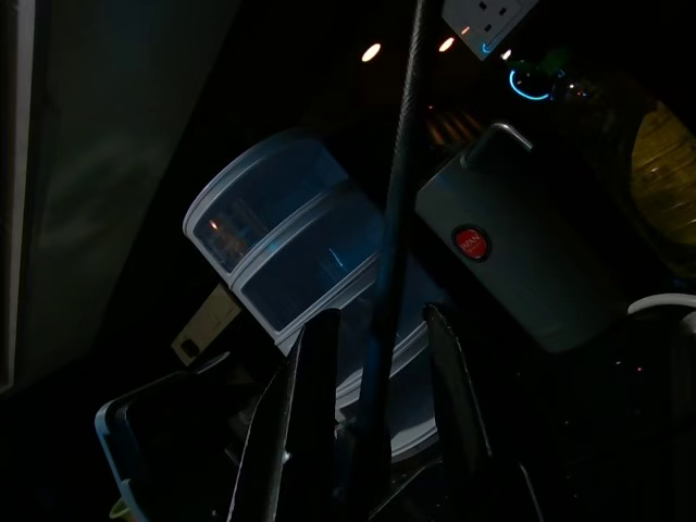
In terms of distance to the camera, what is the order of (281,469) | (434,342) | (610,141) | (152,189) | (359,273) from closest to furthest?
(281,469) < (434,342) < (610,141) < (359,273) < (152,189)

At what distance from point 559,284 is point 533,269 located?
30 mm

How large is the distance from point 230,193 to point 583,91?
1.329 ft

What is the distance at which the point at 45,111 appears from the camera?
52.7 centimetres

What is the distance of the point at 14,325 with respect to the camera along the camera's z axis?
39.68 inches

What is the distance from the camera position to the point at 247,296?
1.907 feet

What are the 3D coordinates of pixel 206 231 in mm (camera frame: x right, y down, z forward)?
(-181, -29, 567)

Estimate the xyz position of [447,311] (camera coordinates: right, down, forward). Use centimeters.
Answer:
(2.3, 1.3, 9.9)

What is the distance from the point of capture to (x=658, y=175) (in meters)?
0.424

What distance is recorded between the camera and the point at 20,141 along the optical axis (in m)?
0.550

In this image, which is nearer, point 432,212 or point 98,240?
point 432,212

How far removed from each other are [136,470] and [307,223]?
396 millimetres

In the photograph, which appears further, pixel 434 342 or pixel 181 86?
pixel 181 86

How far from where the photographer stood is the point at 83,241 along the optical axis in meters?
0.880

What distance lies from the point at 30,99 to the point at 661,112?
2.153 ft

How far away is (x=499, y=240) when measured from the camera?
0.464 metres

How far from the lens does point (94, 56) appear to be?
51.3cm
